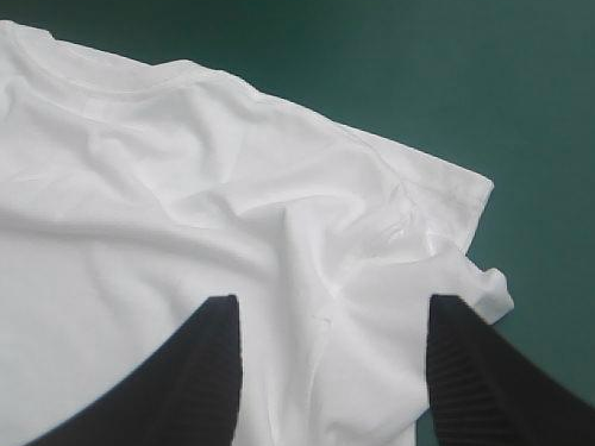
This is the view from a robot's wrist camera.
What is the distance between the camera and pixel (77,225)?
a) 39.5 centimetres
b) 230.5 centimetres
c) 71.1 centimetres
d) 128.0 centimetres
a)
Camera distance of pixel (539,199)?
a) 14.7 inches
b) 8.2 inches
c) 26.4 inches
a)
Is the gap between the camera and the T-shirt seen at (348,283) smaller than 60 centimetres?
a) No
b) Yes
b)
